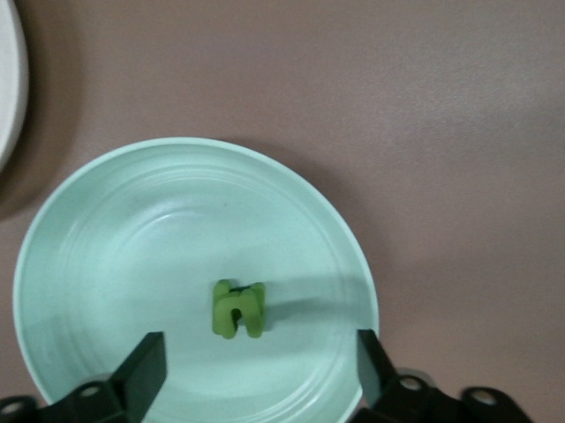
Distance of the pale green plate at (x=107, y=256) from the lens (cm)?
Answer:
about 20 cm
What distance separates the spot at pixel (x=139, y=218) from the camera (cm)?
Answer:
about 20 cm
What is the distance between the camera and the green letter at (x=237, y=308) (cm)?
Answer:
about 19 cm
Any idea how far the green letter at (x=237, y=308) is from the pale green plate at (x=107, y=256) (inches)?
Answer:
about 3 in
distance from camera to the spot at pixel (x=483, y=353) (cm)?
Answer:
about 20 cm
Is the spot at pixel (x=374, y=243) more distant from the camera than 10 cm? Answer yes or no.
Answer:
yes
